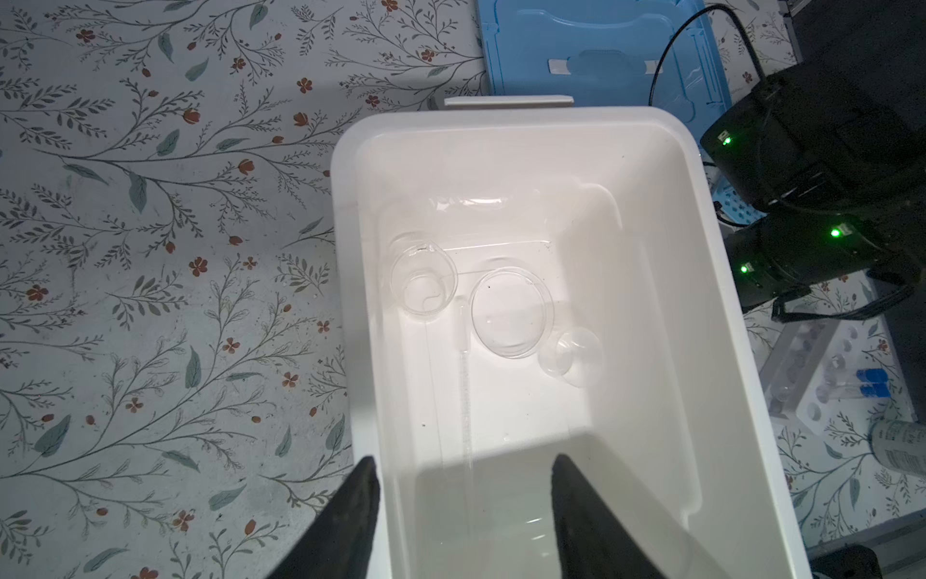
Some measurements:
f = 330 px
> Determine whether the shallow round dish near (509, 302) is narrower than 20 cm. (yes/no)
Yes.
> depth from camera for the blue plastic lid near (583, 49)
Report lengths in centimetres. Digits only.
42.8
